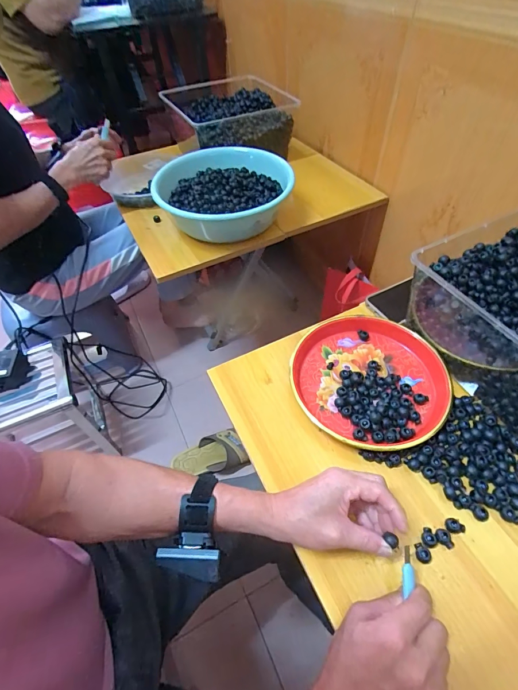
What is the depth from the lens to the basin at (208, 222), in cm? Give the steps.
Opposite edges: (152, 198), (295, 183)
Real span across the view ≈ 30.4 cm
Apparent span = √((295 − 152)² + (198 − 183)²) = 144 px
Focal length ≈ 340 px
Depth = focal length × real span ÷ apparent span = 340 × 30.4 ÷ 144 = 71.8 cm
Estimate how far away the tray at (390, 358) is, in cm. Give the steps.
Opposite edges: (291, 383), (451, 383)
Real span across the view ≈ 23.2 cm
Apparent span = 451 − 291 = 160 px
Depth = focal length × real span ÷ apparent span = 340 × 23.2 ÷ 160 = 49.3 cm
